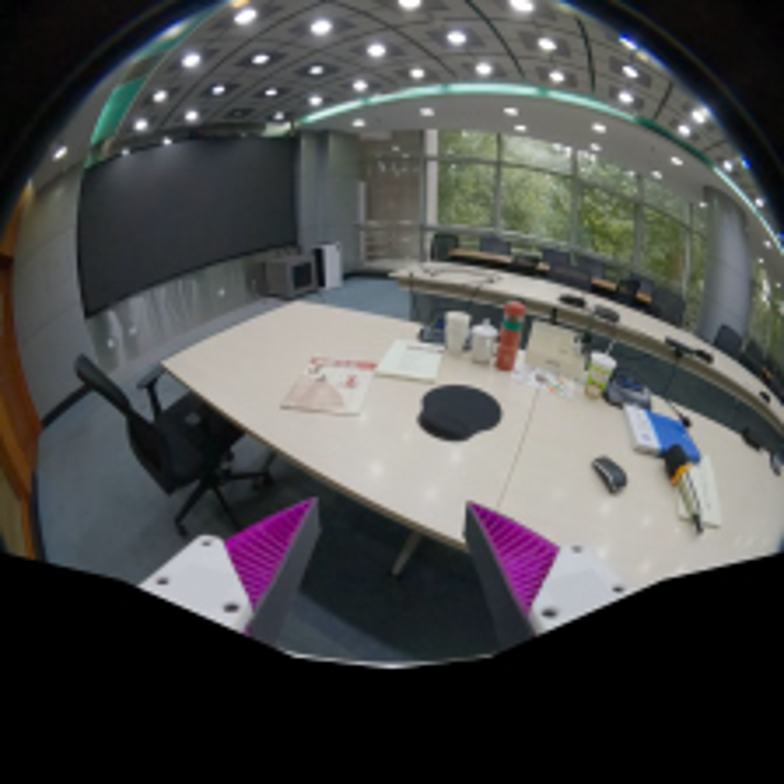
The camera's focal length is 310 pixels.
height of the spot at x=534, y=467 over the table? ~0.0cm
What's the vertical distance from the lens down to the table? ~45.2cm
